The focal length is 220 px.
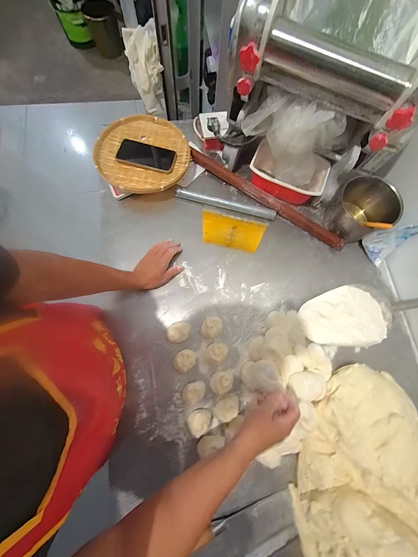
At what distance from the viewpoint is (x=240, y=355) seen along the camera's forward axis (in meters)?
0.54

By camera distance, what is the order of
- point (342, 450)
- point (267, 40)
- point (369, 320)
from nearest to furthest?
point (267, 40)
point (342, 450)
point (369, 320)

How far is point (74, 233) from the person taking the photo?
1.54 meters

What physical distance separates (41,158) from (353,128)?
197.3 centimetres

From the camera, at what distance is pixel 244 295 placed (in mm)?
571

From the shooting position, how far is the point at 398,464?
1.283 feet

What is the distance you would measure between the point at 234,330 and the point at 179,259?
24.0 centimetres

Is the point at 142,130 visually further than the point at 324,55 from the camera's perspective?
Yes

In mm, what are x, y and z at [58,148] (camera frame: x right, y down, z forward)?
(-1108, -963, 1593)

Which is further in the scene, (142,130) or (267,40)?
(142,130)

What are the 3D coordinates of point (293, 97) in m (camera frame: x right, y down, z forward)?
(0.172, -0.370, 0.441)

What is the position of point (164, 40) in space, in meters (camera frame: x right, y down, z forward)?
(-0.132, -0.704, 0.639)

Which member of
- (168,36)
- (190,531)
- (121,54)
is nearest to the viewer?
(190,531)

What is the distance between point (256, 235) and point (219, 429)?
495 mm

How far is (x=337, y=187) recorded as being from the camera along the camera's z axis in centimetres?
57.8

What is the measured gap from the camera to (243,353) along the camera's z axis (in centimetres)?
54.0

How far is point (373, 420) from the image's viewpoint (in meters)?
0.43

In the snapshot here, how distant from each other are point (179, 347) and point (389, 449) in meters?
0.45

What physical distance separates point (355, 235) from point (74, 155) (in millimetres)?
1894

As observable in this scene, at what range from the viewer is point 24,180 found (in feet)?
4.97

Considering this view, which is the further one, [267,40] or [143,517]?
[267,40]

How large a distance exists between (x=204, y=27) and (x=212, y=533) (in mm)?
2011

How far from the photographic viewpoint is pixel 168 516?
288 mm
